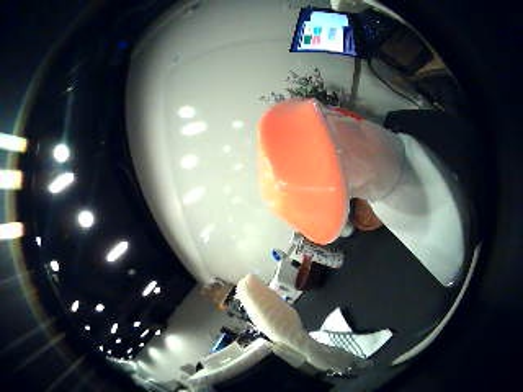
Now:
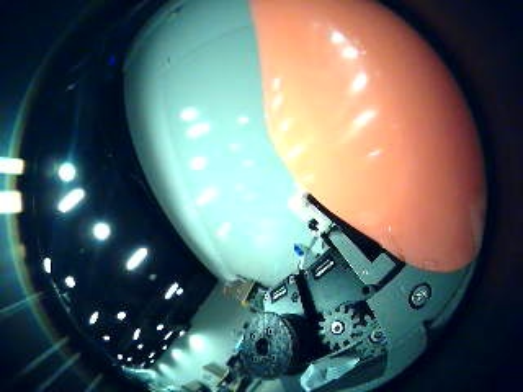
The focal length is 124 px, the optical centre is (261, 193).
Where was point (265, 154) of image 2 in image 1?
[254, 161]
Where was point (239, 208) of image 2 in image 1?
[224, 210]
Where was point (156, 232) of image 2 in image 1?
[138, 227]
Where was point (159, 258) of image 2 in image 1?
[139, 254]
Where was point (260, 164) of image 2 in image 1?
[249, 170]
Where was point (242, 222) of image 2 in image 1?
[226, 224]
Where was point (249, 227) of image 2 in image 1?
[232, 230]
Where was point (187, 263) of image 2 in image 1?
[166, 262]
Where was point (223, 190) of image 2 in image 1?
[210, 191]
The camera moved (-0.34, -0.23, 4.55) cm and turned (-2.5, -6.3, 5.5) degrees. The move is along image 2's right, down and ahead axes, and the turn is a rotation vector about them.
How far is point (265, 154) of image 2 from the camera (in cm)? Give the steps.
In image 1: (254, 161)
Lens distortion: small
With the camera's turn undone = (254, 161) rotated by (2.5, 6.3, -5.5) degrees = (264, 155)
Parallax in x = 264 − 265 = -1 px, too small to triangulate
Depth ≈ 65.3 cm
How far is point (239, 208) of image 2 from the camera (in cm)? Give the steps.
In image 1: (224, 210)
Lens distortion: small
With the camera's turn undone = (224, 210) rotated by (2.5, 6.3, -5.5) degrees = (240, 207)
Parallax in x = 240 − 239 = 1 px, too small to triangulate
Depth ≈ 99.7 cm
